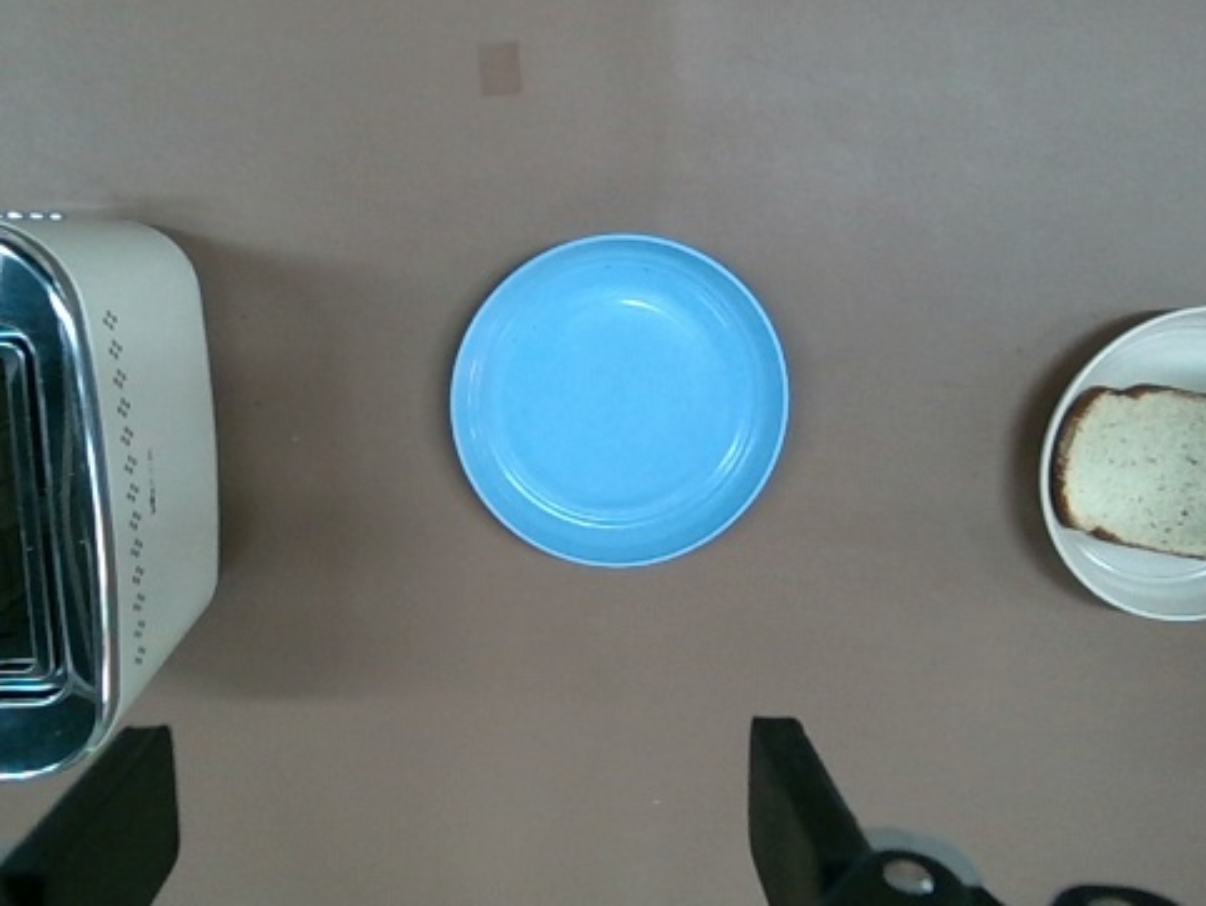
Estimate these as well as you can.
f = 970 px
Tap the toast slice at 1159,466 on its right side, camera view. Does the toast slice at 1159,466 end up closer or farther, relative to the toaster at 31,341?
Closer
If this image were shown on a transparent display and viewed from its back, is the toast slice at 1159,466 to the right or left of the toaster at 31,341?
Left
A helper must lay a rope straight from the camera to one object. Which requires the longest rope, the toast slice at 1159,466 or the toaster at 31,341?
The toast slice
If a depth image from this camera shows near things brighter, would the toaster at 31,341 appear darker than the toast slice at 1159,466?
No
